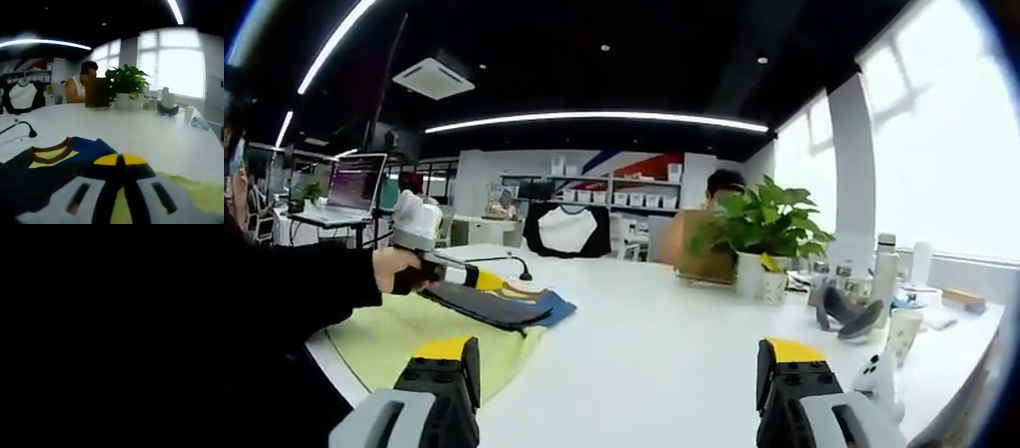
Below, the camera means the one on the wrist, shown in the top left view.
- Estimate the true distance between the garment @ [58, 163] and the brown board @ [96, 92]. No need to be exact.
- 67 centimetres.
- how far away is the white table @ [156, 135] from the camera in this shot
No need to be exact.
- 33 centimetres.
- Is it more than 12 centimetres from the camera to point [92, 146]?
- Yep.
- Compared with the person @ [79, 86], is point [84, 51] closer to the camera?
- Nope.
- Camera-to-potted plant @ [125, 86] range? No need to be exact.
- 70 centimetres.
- Calculate the distance from point [57, 101] to the white table @ [156, 135]. No need to be exact.
- 140 centimetres.
- how far away is the brown board @ [96, 92] from the camera in this shot
No need to be exact.
- 79 centimetres.
